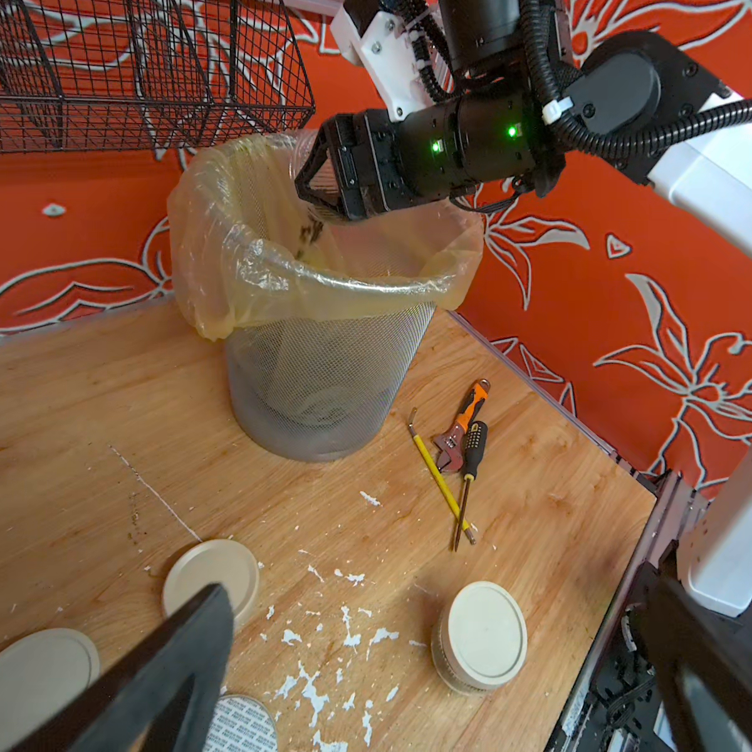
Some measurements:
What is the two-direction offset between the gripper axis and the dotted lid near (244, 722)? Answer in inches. Left by 6.2 in; down by 12.5 in
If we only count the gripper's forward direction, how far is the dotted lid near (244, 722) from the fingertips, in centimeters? Roughly 12.3 cm
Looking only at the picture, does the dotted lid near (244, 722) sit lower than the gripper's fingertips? Yes
